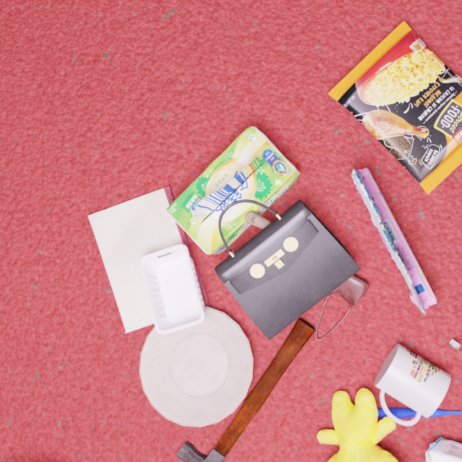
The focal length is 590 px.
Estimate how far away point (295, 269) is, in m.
0.846
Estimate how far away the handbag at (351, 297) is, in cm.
93.6
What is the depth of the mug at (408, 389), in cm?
88.8
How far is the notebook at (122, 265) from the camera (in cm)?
98.0
